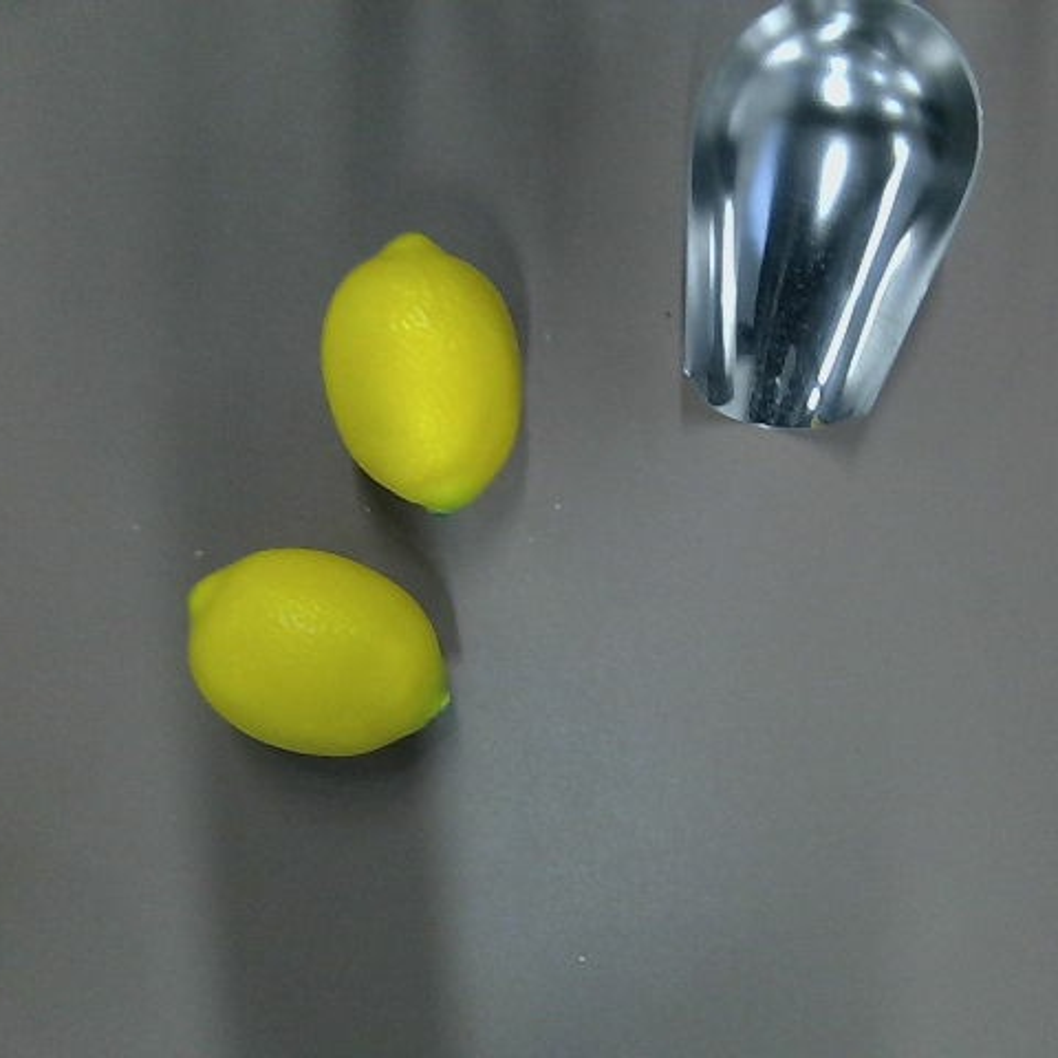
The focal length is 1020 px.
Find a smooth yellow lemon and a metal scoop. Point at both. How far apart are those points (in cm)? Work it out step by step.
Smooth yellow lemon: at (314, 655), depth ≈ 32.9 cm
Metal scoop: at (834, 159), depth ≈ 35.3 cm
Offset across the image ≈ 24.1 cm
Depth offset = 35.3 − 32.9 = 2.4 cm
Total distance = √(offset across the image² + depth offset²) = √(24.1² + 2.4²) = 24.2 cm
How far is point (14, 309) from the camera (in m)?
0.369
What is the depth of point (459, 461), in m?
0.331
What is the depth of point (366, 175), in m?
0.371
